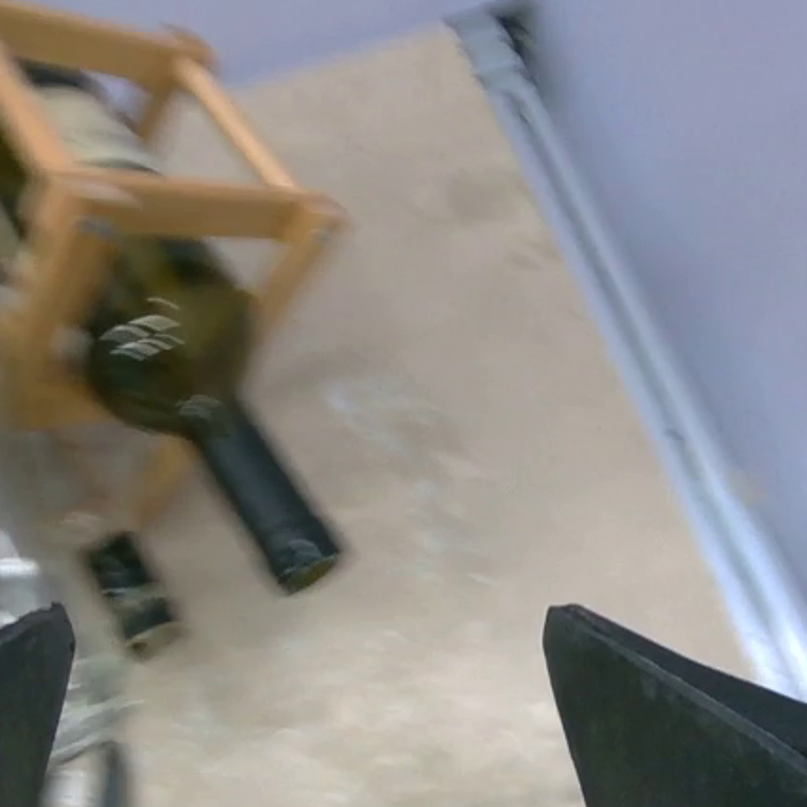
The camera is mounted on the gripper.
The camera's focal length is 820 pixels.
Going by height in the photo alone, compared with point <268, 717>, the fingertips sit higher.
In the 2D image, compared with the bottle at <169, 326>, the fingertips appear lower.
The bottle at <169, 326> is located 15.9 cm from the end effector's fingertips.
